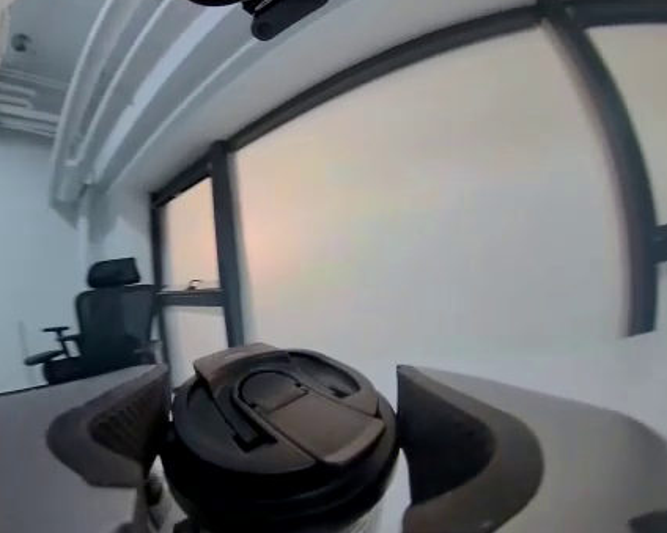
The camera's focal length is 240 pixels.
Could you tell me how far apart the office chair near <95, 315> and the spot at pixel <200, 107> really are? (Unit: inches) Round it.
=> 54 inches
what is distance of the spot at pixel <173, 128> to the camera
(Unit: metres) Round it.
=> 1.01 metres
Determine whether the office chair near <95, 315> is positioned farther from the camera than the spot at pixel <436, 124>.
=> yes
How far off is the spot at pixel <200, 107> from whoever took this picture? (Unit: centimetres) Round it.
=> 91 centimetres
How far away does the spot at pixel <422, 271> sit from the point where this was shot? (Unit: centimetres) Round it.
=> 89 centimetres
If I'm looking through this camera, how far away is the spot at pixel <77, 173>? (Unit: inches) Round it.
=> 49 inches
